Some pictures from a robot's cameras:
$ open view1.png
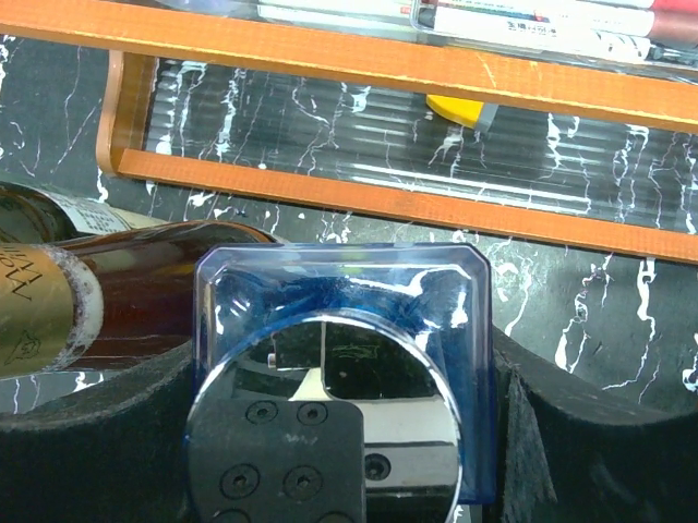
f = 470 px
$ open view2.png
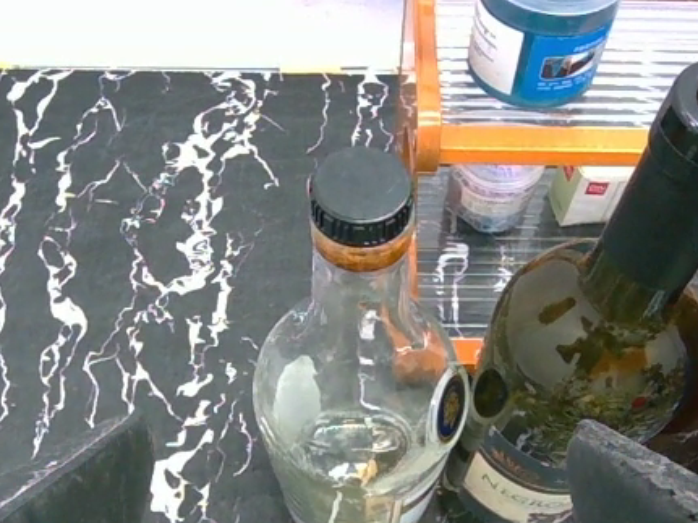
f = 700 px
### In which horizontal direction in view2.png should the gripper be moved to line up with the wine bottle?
right

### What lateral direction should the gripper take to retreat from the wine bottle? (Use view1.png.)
right

